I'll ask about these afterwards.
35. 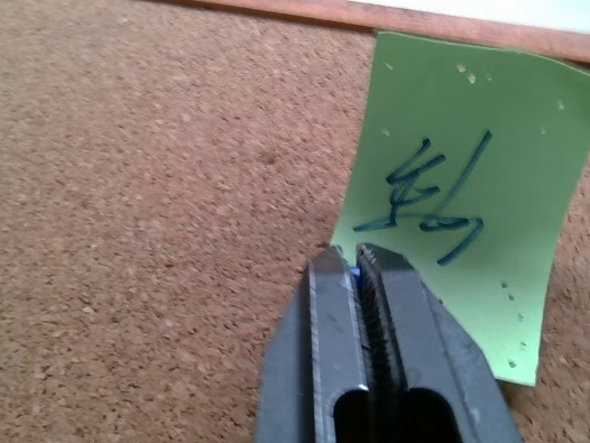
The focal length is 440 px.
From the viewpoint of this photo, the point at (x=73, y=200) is 13.1 cm away.
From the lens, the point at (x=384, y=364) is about 6.4 cm away.
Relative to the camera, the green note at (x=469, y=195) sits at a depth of 10.7 cm.
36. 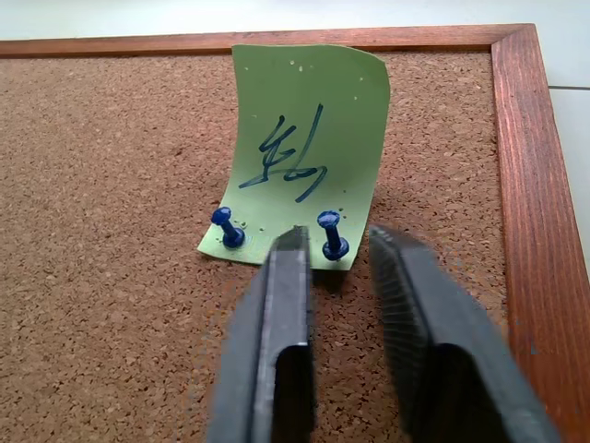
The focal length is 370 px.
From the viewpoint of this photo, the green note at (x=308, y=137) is 12.5 cm away.
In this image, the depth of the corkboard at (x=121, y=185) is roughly 14.3 cm.
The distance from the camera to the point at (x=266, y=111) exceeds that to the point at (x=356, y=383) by 4.1 cm.
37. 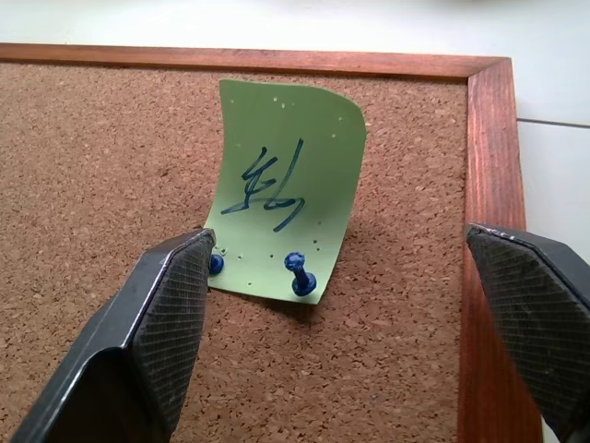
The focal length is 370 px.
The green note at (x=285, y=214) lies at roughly 13.1 cm from the camera.
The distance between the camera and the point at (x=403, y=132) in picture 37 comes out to 15.1 cm.
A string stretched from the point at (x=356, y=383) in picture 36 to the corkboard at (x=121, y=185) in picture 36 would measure 11.3 cm.
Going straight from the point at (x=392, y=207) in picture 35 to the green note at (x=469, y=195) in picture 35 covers 1.9 cm.
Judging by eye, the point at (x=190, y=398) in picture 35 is 9.2 cm from the camera.
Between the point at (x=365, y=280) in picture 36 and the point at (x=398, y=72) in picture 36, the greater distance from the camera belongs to the point at (x=398, y=72) in picture 36.
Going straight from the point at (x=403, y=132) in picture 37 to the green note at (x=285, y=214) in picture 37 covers 6.3 cm.
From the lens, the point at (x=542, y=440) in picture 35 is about 8.1 cm away.
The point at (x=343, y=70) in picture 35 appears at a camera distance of 16.0 cm.
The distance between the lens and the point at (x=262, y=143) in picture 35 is 13.9 cm.
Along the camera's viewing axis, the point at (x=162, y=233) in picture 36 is 12.4 cm out.
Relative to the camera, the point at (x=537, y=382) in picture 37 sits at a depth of 7.2 cm.
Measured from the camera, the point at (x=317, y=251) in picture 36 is 10.9 cm away.
